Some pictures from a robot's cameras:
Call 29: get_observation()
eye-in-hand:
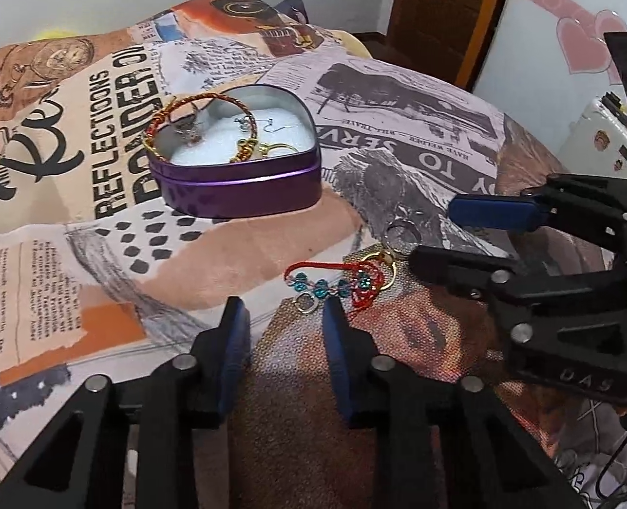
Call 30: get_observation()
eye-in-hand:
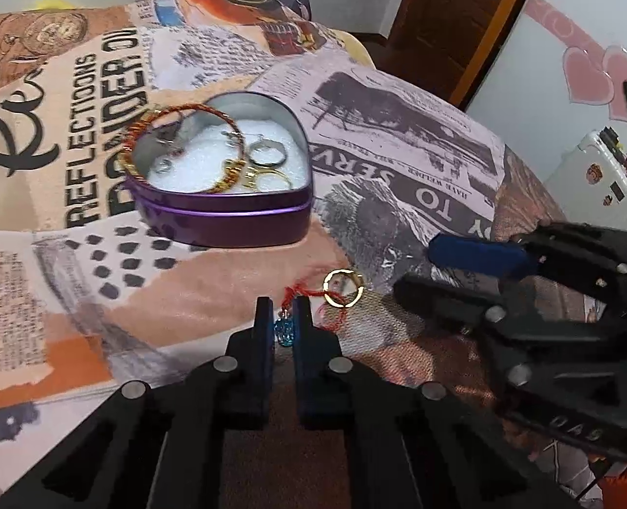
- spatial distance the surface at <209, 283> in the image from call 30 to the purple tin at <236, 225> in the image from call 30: 0.03 m
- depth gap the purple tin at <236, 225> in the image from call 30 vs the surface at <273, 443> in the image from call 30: 0.03 m
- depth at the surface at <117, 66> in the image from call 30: 0.19 m
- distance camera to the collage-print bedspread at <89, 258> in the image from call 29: 0.12 m
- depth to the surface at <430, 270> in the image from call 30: 0.16 m
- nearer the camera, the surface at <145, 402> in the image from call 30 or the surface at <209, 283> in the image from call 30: The surface at <145, 402> in the image from call 30
